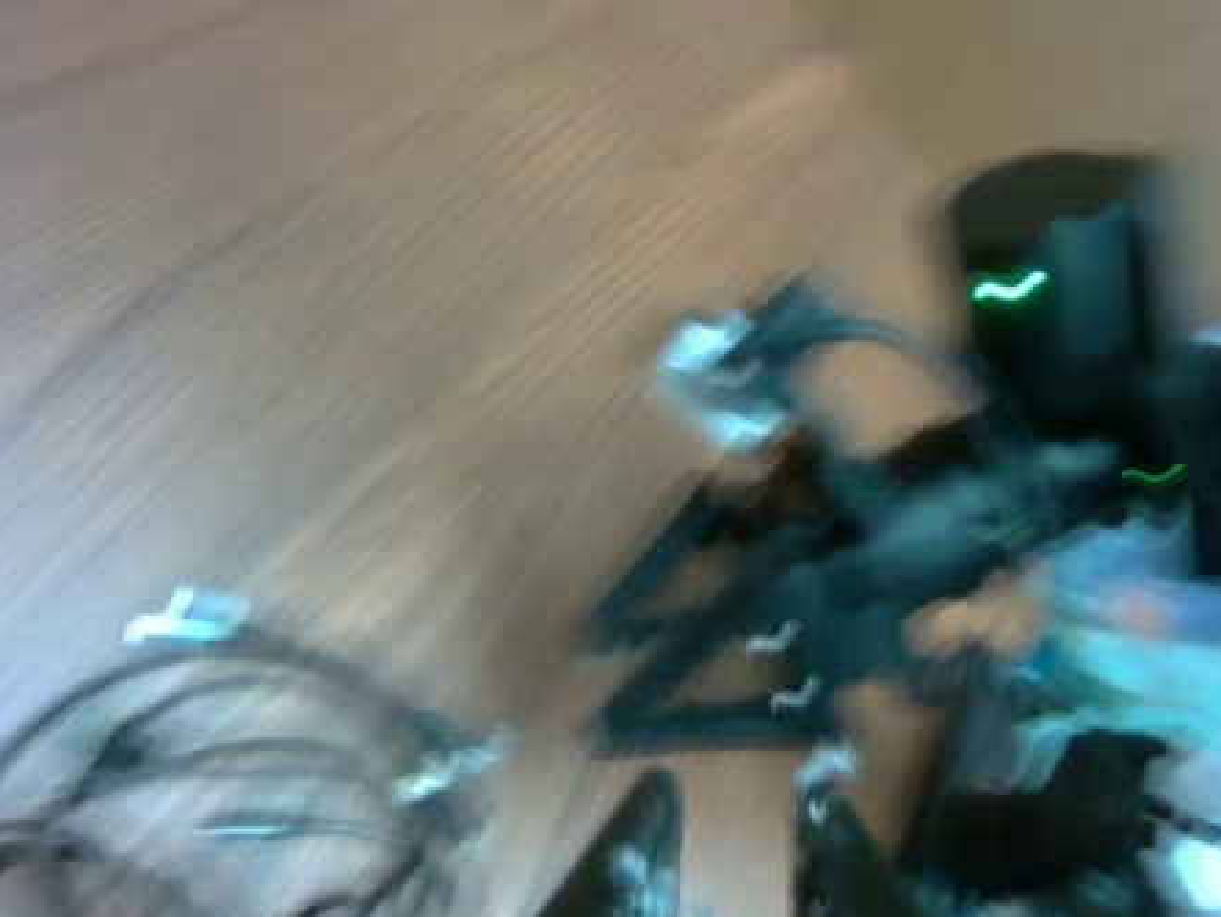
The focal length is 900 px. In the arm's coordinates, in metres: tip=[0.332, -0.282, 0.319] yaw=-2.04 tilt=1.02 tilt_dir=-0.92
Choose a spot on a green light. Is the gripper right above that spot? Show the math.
Green light: pixel (987, 291)
Spot straight below the gripper: (238, 864)
Error right in the picture ≈ 0.122 m
Error up in the picture ≈ 0.154 m
Picture right, in the arm's axes = (cos(yaw), sin(yaw)) = (cos(-2.04), sin(-2.04)) = (-0.452, -0.892)
Picture up, in the arm's axes = (-sin(yaw), cos(yaw)) = (0.892, -0.452)
Move = error right × picture right + error up × picture up = 0.122 × (-0.452, -0.892) + 0.154 × (0.892, -0.452) = (0.082, -0.178) m
New position = tip + move = (0.332, -0.282) + (0.082, -0.178) = (0.414, -0.460) m
Distance to move = √(0.082² + (-0.178)²) = 0.196 m
Lined up (within 0.02 m)? 0.196 ≥ 0.02, so no
